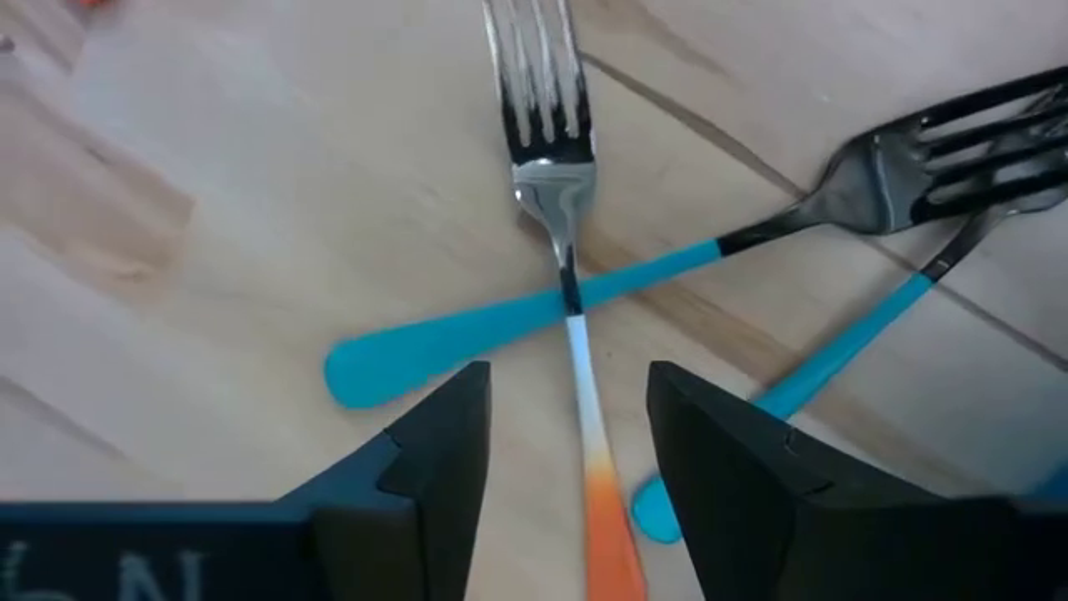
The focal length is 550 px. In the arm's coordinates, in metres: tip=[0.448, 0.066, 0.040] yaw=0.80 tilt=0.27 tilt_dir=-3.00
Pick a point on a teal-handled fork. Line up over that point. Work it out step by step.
Teal-handled fork: at (484, 334)
Going straight down, the gripper lands at: (602, 340)
Offset right in the picture ≈ -0.032 m
Offset up in the picture ≈ 0.001 m
Picture right, in the arm's axes = (cos(yaw), sin(yaw)) = (cos(0.80), sin(0.80)) = (0.697, 0.717)
Picture up, in the arm's axes = (-sin(yaw), cos(yaw)) = (-0.717, 0.697)
Move = offset right × picture right + offset up × picture up = -0.032 × (0.697, 0.717) + 0.001 × (-0.717, 0.697) = (-0.023, -0.022) m
New position = tip + move = (0.448, 0.066) + (-0.023, -0.022) = (0.425, 0.044) m
Distance to move = √((-0.023)² + (-0.022)²) = 0.032 m
Already lined up (within 0.02 m)? 0.032 ≥ 0.02, so no
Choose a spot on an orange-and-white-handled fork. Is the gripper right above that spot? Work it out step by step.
Orange-and-white-handled fork: at (589, 409)
Going straight down, the gripper lands at: (602, 340)
Offset right in the picture ≈ -0.002 m
Offset up in the picture ≈ -0.019 m
Picture right, in the arm's axes = (cos(yaw), sin(yaw)) = (cos(0.80), sin(0.80)) = (0.697, 0.717)
Picture up, in the arm's axes = (-sin(yaw), cos(yaw)) = (-0.717, 0.697)
Move = offset right × picture right + offset up × picture up = -0.002 × (0.697, 0.717) + (-0.019) × (-0.717, 0.697) = (0.012, -0.015) m
New position = tip + move = (0.448, 0.066) + (0.012, -0.015) = (0.460, 0.051) m
Distance to move = √(0.012² + (-0.015)²) = 0.019 m
Lined up (within 0.02 m)? 0.019 < 0.02, so yes
